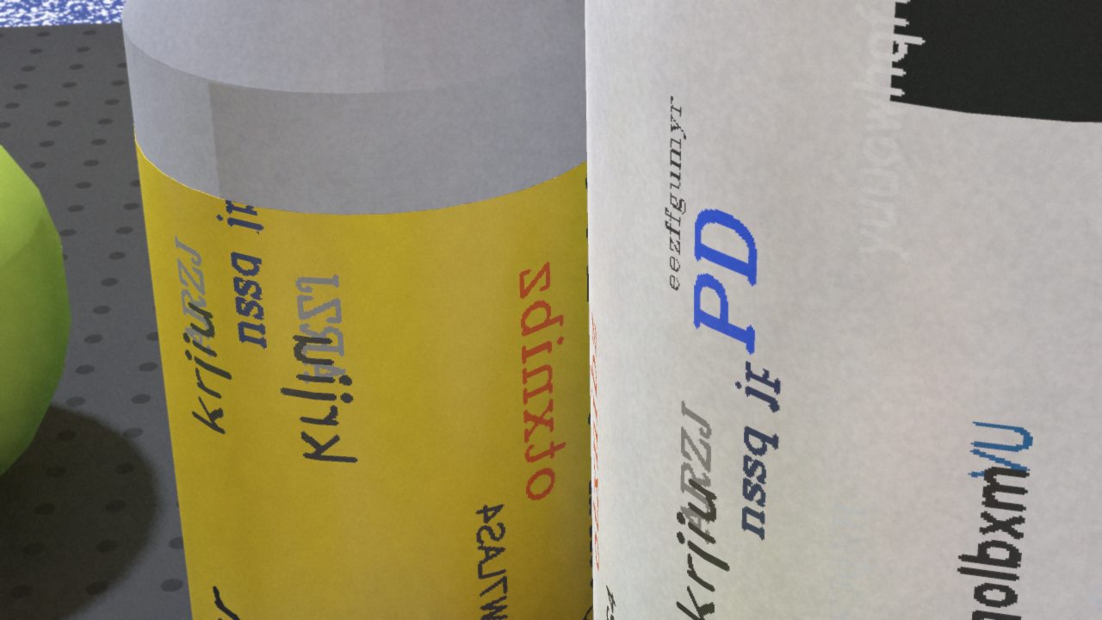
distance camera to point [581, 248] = 27 centimetres
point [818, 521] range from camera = 19 centimetres
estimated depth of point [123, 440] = 39 centimetres
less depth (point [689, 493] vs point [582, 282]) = Point [689, 493]
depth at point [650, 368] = 20 centimetres
